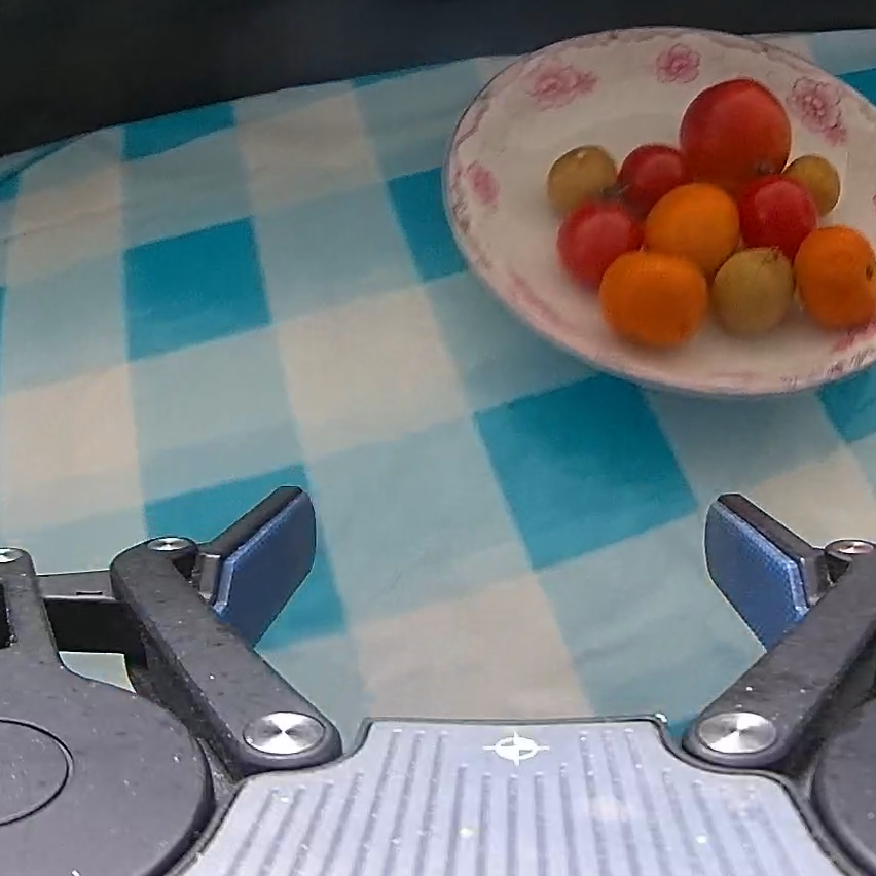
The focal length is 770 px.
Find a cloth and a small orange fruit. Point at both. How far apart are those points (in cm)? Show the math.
Cloth: pixel (159, 323), depth: about 25.9 cm
Small orange fruit: pixel (651, 295), depth: about 22.9 cm
Difference across the image: about 17.0 cm
Depth difference = 25.9 - 22.9 = 3.0 cm
Straight-line distance = sqrt(difference across the image^2 + depth difference^2) = sqrt(17.0^2 + 3.0^2) = 17.3 cm
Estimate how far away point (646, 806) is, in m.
0.05
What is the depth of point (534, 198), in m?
0.28
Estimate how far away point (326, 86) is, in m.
0.33
